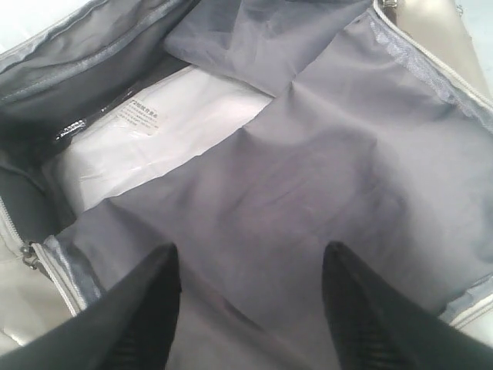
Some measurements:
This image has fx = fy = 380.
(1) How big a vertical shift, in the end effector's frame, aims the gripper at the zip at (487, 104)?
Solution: up: 2.7 cm
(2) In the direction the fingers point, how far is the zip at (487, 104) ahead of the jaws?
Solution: 12.8 cm
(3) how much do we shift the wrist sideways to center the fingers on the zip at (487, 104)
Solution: right: 14.3 cm
